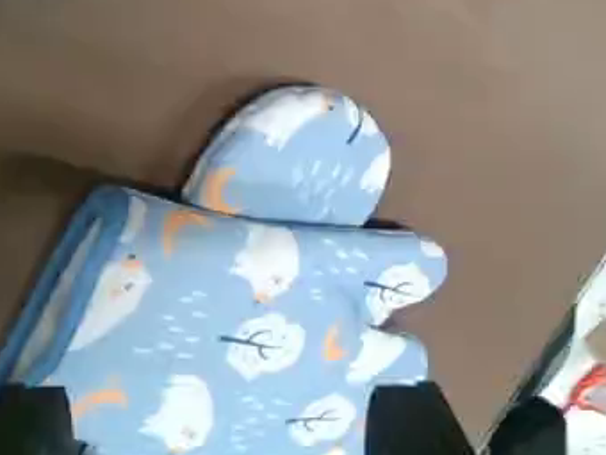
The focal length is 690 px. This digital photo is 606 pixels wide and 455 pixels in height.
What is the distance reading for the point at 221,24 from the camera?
0.964 feet

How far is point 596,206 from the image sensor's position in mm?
503

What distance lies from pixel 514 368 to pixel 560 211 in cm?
14.2

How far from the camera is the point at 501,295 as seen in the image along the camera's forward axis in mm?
499

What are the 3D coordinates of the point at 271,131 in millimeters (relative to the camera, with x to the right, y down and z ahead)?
(-14, -43, 306)

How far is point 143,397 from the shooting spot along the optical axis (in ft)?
1.072

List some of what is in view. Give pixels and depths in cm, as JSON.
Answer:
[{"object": "oven mitt", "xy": [245, 316], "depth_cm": 33.5}]

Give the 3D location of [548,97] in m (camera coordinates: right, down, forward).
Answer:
(0.148, -0.079, 0.420)

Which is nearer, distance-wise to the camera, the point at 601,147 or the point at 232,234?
the point at 232,234

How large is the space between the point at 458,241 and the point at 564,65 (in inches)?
4.91

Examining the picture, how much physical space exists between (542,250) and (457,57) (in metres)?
0.188

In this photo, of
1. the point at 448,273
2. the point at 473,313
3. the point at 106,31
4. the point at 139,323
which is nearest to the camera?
the point at 106,31

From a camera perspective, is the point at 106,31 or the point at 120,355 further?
the point at 120,355

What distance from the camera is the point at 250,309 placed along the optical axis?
1.096 feet

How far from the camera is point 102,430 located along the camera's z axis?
328 millimetres

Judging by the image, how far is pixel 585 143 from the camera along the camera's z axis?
0.462 metres

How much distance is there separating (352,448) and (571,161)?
23.5cm

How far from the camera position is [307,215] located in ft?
1.135
